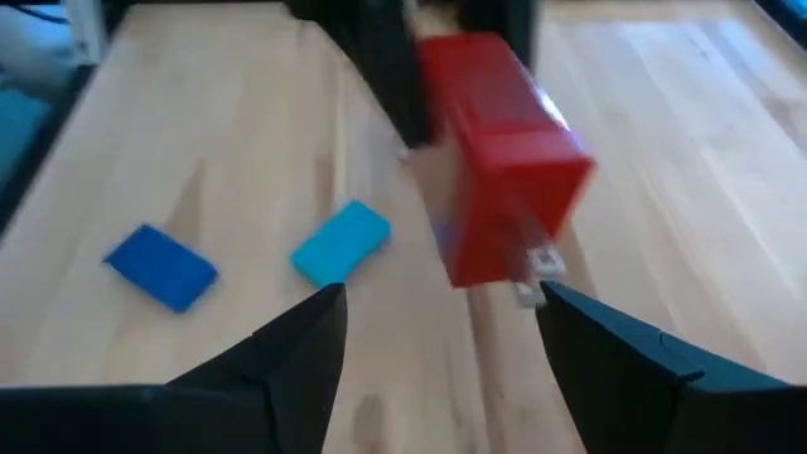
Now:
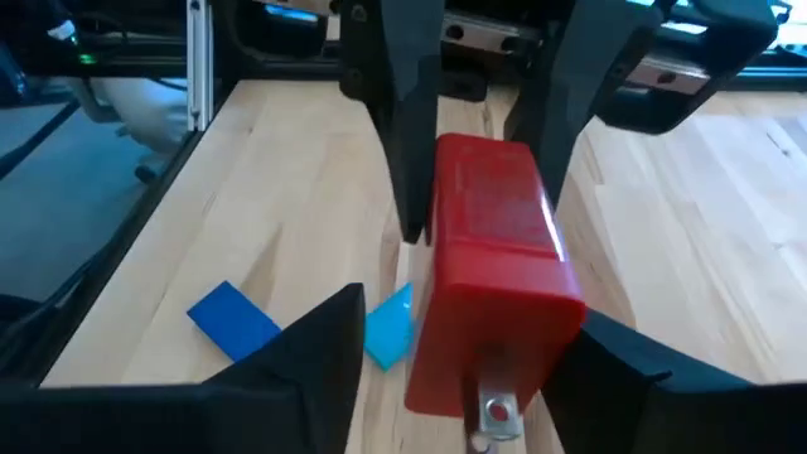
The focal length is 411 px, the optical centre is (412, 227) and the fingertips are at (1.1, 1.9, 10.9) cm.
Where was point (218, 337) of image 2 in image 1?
[144, 281]
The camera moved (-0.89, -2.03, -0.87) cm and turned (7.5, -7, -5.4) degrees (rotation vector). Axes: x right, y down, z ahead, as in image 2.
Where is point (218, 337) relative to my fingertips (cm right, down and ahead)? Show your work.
Same point in image 1: (144, 281)
Lens distortion: small
Corrected for the turn = (144, 281) rotated by (-7.5, 7, 5.4) degrees = (200, 309)
Parallax in y = 309 - 337 = -28 px
Pixels from centre = 309 - 227 = 82 px
Depth = (focal length * move down - pixels from centre * move ahead) / parallax = (411 * (-2.03) - 82 * (-0.87)) / (-28) = (-834.33 - (-71.34)) / (-28) = -762.99 / (-28) = 27.2 cm
Right of the camera = (x - centre x) * depth / focal length = (218 - 412) * 27.2 / 411 = -12.8 cm
Down from the camera = (y - centre y) * depth / focal length = (337 - 227) * 27.2 / 411 = 7.3 cm
Offset = (right, down, depth) - fingertips = (-12.8, 7.3, 27.2) - (1.1, 1.9, 10.9) = (-13.9, 5.4, 16.3) cm
Would closing now pinch that exact spot? no
